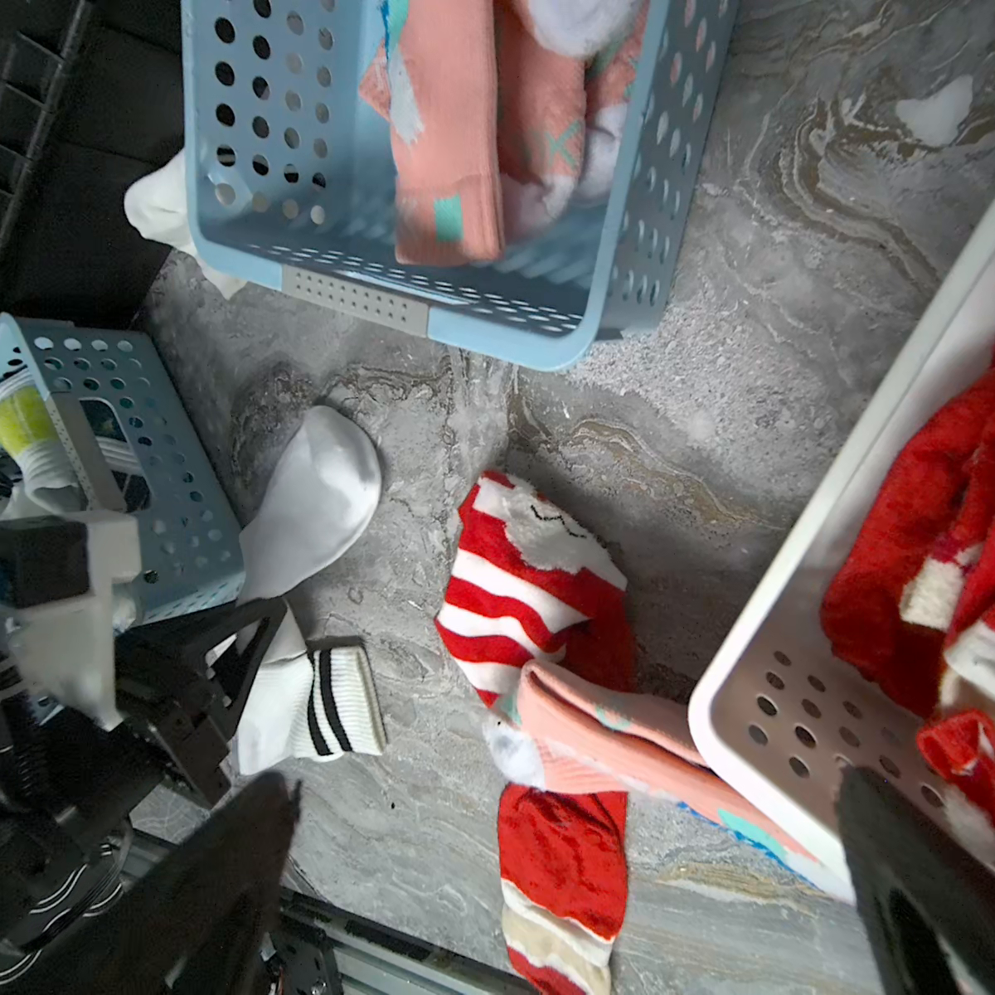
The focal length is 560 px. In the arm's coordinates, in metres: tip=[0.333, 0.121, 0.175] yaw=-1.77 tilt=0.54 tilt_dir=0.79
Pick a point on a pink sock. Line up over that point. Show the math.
Pink sock: pixel (602, 740)
Going straight down, the gripper lands at: (750, 550)
Error right in the picture ≈ -0.035 m
Error up in the picture ≈ -0.051 m
Picture right, in the arm's axes = (cos(yaw), sin(yaw)) = (cos(-1.77), sin(-1.77)) = (-0.198, -0.980)
Picture up, in the arm's axes = (-sin(yaw), cos(yaw)) = (0.980, -0.198)
Move = error right * picture right + error up * picture up = -0.035 * (-0.198, -0.980) + (-0.051) * (0.980, -0.198) = (-0.043, 0.044) m
Target = tip + move = (0.333, 0.121) + (-0.043, 0.044) = (0.290, 0.165) m
Distance to move = sqrt((-0.043)^2 + 0.044^2) = 0.062 m
Lined up already (within 0.02 m)? 0.062 >= 0.02, so no
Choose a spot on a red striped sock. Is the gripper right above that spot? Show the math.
Red striped sock: pixel (532, 585)
Going straight down, the gripper lands at: (750, 550)
Error right in the picture ≈ -0.087 m
Error up in the picture ≈ -0.018 m
Picture right, in the arm's axes = (cos(yaw), sin(yaw)) = (cos(-1.77), sin(-1.77)) = (-0.198, -0.980)
Picture up, in the arm's axes = (-sin(yaw), cos(yaw)) = (0.980, -0.198)
Move = error right * picture right + error up * picture up = -0.087 * (-0.198, -0.980) + (-0.018) * (0.980, -0.198) = (0.000, 0.089) m
Target = tip + move = (0.333, 0.121) + (0.000, 0.089) = (0.333, 0.210) m
Distance to move = sqrt(0.000^2 + 0.089^2) = 0.089 m
Lined up (within 0.02 m)? 0.089 >= 0.02, so no
